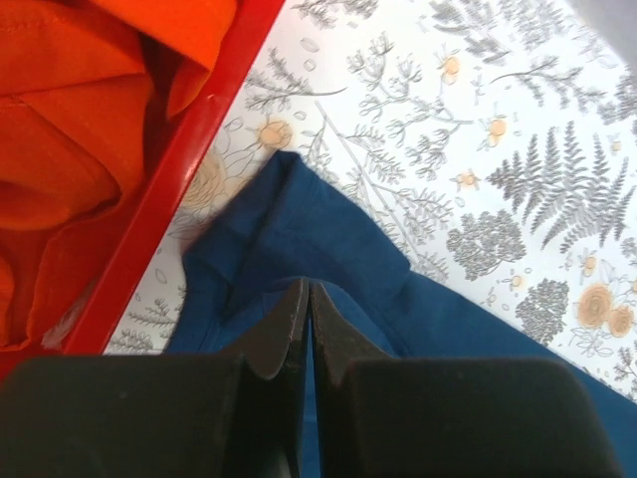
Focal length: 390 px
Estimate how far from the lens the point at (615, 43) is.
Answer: Roughly 30.5 cm from the viewpoint.
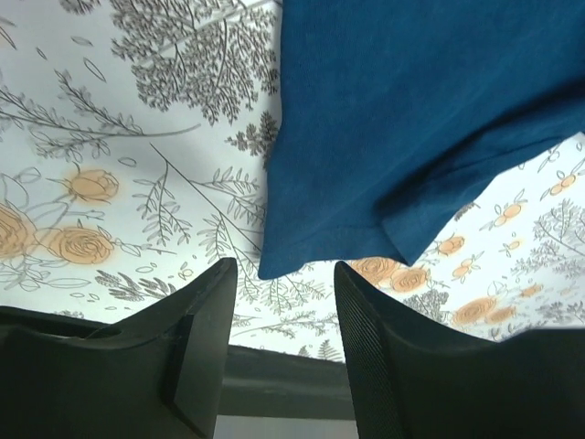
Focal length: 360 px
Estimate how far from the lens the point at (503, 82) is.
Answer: Roughly 16.0 cm from the viewpoint.
